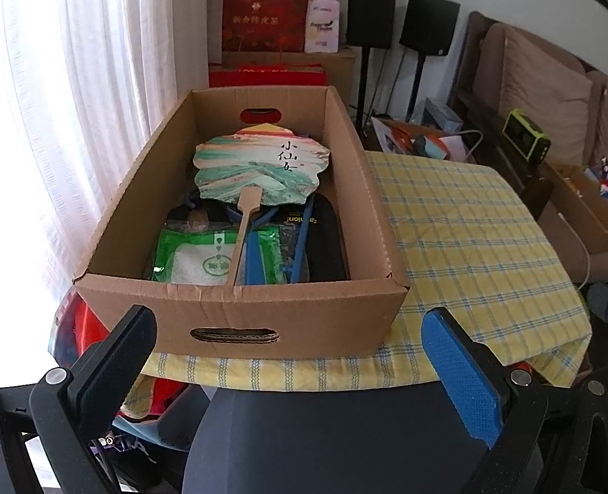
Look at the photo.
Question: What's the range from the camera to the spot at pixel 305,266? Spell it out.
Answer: thirty-three centimetres

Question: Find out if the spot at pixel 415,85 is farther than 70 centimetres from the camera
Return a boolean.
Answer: true

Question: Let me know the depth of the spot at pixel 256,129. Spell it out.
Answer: forty-eight centimetres

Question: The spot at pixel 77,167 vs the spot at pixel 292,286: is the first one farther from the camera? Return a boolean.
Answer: true

